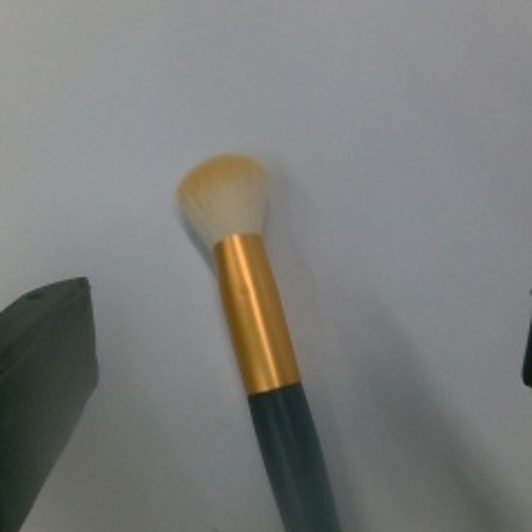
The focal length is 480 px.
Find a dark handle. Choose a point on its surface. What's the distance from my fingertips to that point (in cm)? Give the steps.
Where the fingertips would meet: at (305, 293), depth ≈ 11.2 cm
Dark handle: at (289, 442), depth ≈ 13.5 cm
Forward = object depth − fingertip depth = 13.5 − 11.2 = 2.3 cm
Right of the fingertips ≈ -0.3 cm
Down from the fingertips ≈ 4.3 cm
Total distance = √(forward² + right² + down²) = √(2.3² + (-0.3)² + 4.3²) = 4.9 cm
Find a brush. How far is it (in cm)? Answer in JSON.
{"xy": [224, 187], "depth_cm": 14.5}
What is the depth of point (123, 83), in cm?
18.8
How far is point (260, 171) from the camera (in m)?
0.151
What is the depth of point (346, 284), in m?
0.159
